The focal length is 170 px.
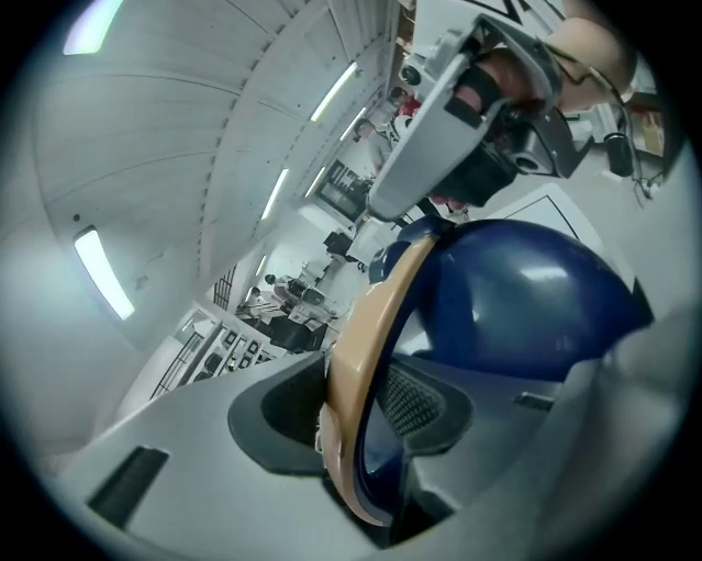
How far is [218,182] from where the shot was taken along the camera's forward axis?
5.372 ft

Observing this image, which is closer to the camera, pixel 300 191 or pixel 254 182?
pixel 254 182

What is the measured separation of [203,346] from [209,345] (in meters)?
0.177

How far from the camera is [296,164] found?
11.811 feet

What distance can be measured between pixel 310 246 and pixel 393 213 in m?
5.485

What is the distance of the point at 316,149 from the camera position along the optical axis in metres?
3.970

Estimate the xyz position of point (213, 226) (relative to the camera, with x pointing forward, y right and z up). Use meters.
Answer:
(2.084, -2.161, 0.832)

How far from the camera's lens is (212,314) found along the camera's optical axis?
2576 millimetres

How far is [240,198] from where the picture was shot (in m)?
2.533

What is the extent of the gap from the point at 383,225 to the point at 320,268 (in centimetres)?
427.7

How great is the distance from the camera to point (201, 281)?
2758 mm

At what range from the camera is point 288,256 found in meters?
5.313

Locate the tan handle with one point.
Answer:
[369,362]

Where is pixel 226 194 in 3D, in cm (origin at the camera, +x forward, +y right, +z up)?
(212.0, -201.9, 138.0)

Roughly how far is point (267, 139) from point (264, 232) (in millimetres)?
2951

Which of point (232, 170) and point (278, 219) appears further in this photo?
point (278, 219)

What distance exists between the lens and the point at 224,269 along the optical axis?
10.695ft

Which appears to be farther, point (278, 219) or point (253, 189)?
point (278, 219)
